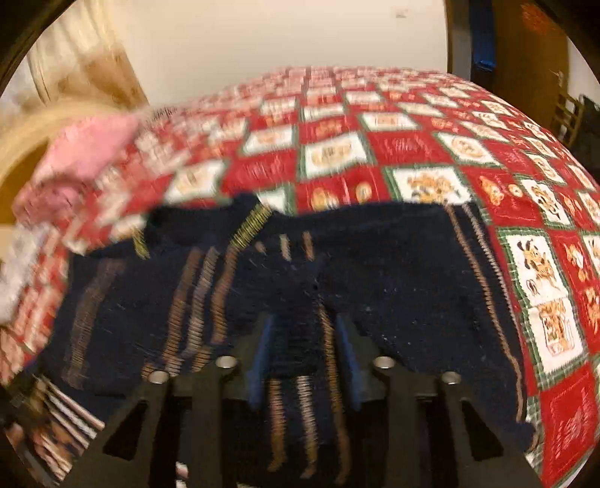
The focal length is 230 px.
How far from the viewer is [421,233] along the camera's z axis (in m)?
0.137

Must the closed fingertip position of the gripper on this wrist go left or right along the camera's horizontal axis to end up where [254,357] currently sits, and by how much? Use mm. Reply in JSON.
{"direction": "left", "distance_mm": 20}

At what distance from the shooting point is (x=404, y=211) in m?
0.151

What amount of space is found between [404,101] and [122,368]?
0.599 m

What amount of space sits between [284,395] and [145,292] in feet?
0.454

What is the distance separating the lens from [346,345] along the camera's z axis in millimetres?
89

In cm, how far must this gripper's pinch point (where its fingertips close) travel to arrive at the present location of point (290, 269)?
3.8

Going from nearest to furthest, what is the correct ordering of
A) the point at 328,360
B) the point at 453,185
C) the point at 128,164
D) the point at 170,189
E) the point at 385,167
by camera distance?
the point at 328,360 < the point at 453,185 < the point at 385,167 < the point at 170,189 < the point at 128,164

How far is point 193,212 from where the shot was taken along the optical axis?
22.8 centimetres

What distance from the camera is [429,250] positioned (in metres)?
0.130

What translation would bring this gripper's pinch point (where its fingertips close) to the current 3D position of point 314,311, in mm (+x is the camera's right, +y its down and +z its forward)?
(7, -5, 6)

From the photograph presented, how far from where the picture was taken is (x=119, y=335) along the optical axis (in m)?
0.139

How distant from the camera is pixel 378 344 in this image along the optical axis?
0.367 ft

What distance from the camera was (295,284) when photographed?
14.5 centimetres

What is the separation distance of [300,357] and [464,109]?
0.571 meters

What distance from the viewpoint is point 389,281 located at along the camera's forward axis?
0.429ft

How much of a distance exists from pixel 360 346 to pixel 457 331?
62mm

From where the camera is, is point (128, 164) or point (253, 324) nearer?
point (253, 324)

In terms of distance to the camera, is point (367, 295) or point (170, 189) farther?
point (170, 189)

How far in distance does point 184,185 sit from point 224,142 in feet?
0.437

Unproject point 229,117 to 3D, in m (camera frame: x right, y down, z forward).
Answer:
(-0.175, -0.343, 0.464)

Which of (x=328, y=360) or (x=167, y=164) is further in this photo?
(x=167, y=164)

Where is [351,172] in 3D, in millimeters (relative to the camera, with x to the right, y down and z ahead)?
(53, -92, 229)

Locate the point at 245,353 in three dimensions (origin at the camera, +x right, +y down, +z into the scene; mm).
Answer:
(-22, 37, 84)

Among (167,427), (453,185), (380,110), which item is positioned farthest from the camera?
(380,110)

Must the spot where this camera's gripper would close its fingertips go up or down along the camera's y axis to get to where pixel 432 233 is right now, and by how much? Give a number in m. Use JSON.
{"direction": "up", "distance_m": 0.054}

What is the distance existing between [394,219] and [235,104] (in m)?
0.655
